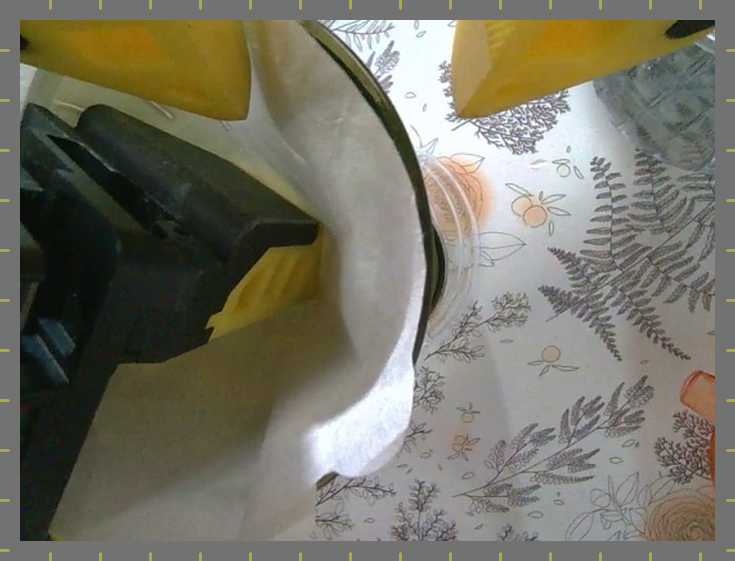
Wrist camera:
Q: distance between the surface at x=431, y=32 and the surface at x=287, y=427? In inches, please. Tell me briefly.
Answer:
Somewhere around 8.8in.
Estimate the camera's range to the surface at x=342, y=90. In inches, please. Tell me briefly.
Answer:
Estimated at 3.5in.
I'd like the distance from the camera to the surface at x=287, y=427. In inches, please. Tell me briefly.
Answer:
Depth: 3.4in.
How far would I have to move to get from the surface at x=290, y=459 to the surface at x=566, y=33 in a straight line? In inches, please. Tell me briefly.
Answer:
Around 3.1in, point to point.
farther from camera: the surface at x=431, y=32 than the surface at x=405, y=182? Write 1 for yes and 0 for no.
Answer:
1
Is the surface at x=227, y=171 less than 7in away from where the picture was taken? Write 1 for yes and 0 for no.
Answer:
1
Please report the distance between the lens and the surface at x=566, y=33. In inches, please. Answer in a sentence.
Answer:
The depth is 2.9in.
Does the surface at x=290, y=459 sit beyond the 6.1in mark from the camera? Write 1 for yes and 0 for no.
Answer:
0
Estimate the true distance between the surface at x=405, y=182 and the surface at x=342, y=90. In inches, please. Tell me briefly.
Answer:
Roughly 0.8in in a straight line.
